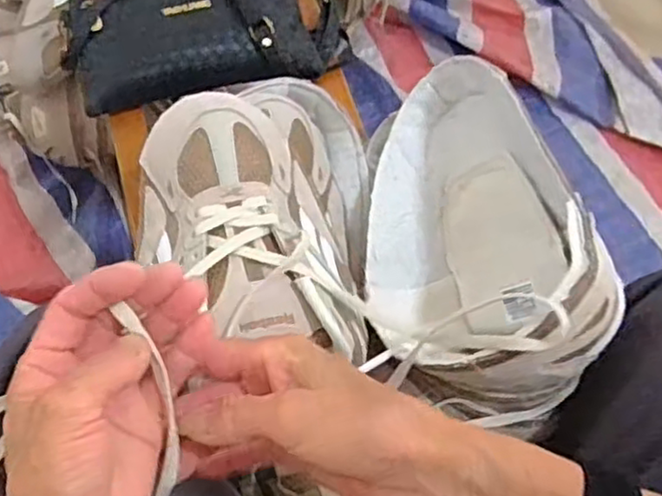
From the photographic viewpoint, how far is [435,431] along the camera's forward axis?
287 millimetres

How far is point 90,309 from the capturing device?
0.973ft

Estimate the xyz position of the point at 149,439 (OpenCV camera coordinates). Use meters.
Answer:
(-0.084, 0.088, 0.301)

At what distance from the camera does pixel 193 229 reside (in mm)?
441

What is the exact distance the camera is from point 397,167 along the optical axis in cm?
54.5

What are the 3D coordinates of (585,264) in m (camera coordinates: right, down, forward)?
(0.133, 0.010, 0.409)

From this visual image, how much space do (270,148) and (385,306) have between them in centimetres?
14.0

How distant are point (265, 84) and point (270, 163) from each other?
0.107 meters

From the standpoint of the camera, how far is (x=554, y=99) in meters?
1.077

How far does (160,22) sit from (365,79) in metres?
0.483

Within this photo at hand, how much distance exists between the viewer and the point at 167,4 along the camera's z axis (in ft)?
1.949

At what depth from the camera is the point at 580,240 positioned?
0.416 metres

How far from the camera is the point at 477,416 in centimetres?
48.8

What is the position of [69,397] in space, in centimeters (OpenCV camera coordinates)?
(-10.3, 5.9, 25.2)

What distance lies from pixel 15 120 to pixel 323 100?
423mm

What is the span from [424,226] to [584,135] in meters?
0.626

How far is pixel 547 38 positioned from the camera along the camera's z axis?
110.5 centimetres

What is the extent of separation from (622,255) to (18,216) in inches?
33.07
